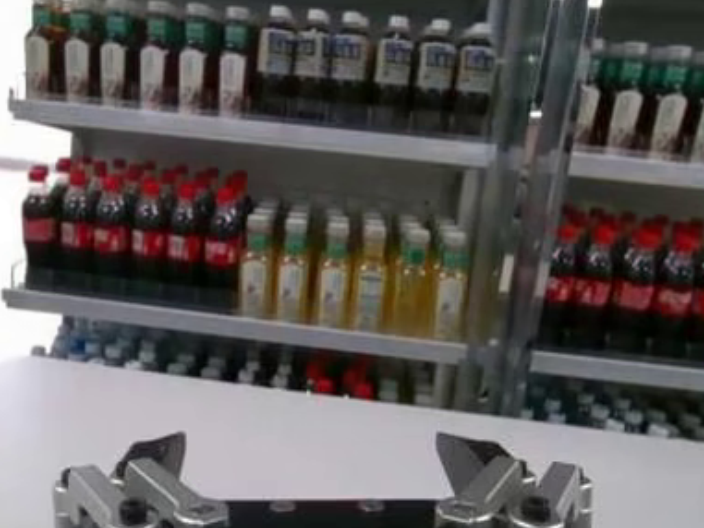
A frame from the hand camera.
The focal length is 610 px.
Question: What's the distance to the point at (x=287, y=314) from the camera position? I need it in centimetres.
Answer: 113

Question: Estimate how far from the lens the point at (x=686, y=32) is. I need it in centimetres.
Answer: 139

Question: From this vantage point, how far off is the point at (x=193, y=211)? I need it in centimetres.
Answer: 111

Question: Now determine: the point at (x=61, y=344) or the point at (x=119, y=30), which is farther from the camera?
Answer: point at (x=61, y=344)

